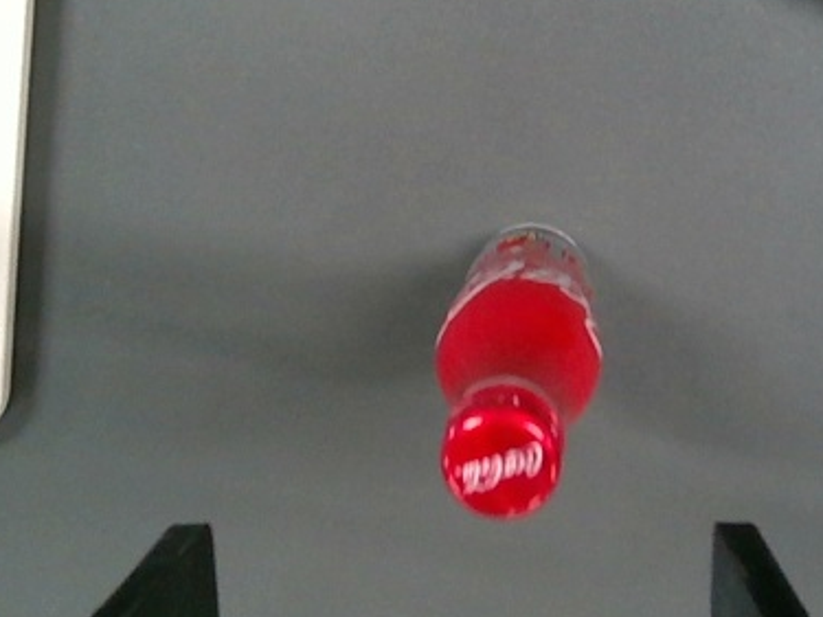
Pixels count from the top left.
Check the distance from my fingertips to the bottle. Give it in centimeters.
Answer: Approx. 8.6 centimeters
